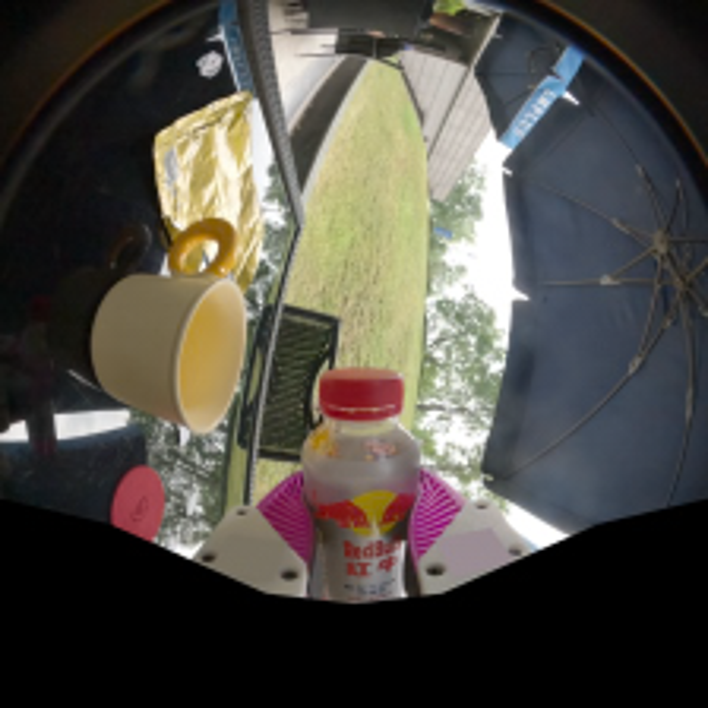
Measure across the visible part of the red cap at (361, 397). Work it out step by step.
Real span ≈ 1.7 cm
Edges: (361, 371), (361, 418)
Span in pixels = 418 - 371 = 47 px
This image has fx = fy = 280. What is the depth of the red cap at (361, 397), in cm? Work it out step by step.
Distance = focal length * real span / span in pixels = 280 * 1.7 / 47 = 10.1 cm
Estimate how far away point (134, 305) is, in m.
0.11
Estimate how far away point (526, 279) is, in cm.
162.6
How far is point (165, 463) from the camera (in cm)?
20.7
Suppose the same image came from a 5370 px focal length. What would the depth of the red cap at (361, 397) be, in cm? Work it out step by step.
Distance = focal length * real span / span in pixels = 5370 * 1.7 / 47 = 194.2 cm
